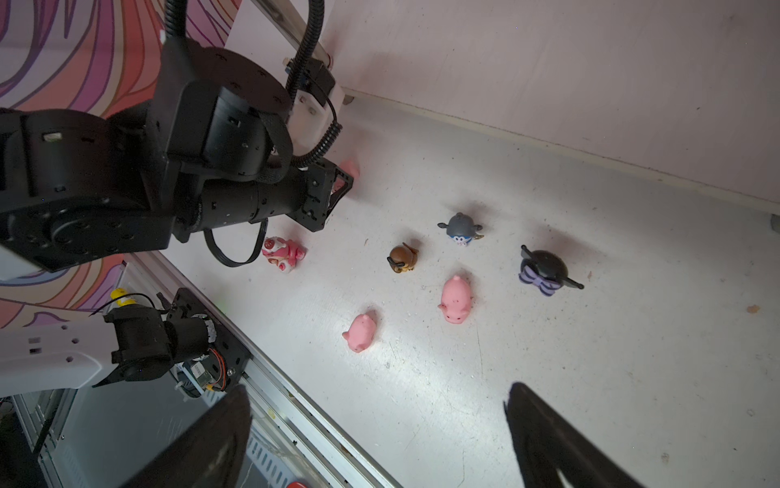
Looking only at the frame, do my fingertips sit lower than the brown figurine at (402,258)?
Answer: yep
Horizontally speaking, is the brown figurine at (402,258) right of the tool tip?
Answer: yep
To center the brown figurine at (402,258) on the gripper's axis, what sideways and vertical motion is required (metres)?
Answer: right 0.027 metres and down 0.065 metres
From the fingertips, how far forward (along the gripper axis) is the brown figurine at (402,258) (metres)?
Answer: 0.208 metres
